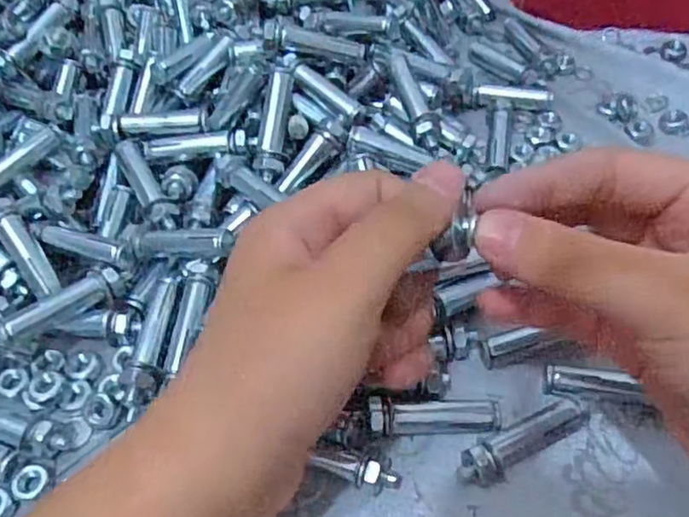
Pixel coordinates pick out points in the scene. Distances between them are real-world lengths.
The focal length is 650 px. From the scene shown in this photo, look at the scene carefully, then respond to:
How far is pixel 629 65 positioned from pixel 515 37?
0.069 meters

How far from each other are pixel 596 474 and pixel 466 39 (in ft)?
0.888

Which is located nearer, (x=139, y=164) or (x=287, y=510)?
(x=287, y=510)

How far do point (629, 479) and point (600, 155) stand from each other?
0.406 feet

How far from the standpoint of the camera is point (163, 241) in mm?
291

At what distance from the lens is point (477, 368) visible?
0.880ft

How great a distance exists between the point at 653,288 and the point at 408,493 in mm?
121

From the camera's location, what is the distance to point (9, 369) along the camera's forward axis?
0.270m

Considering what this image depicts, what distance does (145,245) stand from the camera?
287 mm

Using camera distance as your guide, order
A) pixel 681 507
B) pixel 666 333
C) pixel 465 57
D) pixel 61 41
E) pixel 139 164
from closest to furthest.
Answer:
pixel 666 333, pixel 681 507, pixel 139 164, pixel 61 41, pixel 465 57

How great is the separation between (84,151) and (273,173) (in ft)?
0.306

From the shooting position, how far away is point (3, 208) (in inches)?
11.07

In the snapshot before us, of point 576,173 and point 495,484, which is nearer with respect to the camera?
point 576,173

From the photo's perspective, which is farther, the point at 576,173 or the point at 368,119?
the point at 368,119

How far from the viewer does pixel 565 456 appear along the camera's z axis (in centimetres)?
24.6

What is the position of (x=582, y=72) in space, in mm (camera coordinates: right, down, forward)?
(142, -110, 387)

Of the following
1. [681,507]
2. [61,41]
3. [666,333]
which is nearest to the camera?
[666,333]

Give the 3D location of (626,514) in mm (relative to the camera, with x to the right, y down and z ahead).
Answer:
(100, 91, 231)

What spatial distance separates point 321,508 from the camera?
0.235 meters

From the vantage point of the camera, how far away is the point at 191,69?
13.35 inches

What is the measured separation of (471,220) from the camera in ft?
0.608

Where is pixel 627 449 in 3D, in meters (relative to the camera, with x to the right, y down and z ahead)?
(0.107, 0.072, 0.246)
